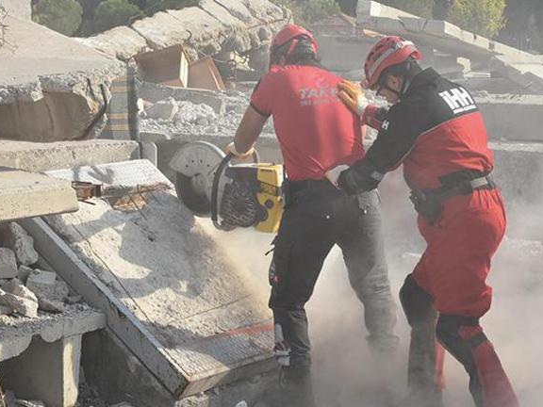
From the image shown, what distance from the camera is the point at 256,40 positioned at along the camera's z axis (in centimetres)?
1622

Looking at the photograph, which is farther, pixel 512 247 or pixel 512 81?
pixel 512 81

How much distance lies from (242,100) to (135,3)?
46.4ft

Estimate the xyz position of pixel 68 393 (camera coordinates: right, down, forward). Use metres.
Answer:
(-0.99, 0.93, 4.96)

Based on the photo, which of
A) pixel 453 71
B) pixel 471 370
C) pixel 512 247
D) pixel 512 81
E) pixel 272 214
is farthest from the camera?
pixel 453 71

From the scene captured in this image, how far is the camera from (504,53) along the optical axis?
57.8 ft

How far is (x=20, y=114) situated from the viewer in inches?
185

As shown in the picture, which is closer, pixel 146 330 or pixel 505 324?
pixel 146 330

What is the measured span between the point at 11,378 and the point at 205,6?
11132 mm

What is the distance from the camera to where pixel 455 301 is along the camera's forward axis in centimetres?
485

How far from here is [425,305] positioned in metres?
5.19

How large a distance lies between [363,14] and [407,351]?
11.4 metres

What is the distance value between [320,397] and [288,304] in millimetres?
690

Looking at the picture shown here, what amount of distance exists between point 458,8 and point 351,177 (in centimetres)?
2733

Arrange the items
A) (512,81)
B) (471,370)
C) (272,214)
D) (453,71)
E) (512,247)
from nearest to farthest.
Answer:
1. (471,370)
2. (272,214)
3. (512,247)
4. (512,81)
5. (453,71)

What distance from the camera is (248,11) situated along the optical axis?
1612cm

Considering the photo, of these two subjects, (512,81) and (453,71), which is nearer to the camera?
(512,81)

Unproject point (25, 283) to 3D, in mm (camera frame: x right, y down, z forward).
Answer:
(-1252, 406, 5175)

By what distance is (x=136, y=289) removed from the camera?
5478 mm

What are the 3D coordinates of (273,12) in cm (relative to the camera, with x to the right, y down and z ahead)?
(4, -320, 1687)

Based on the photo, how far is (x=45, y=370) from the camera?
498cm

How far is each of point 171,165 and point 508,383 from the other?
2.59 meters

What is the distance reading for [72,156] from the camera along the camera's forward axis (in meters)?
6.08
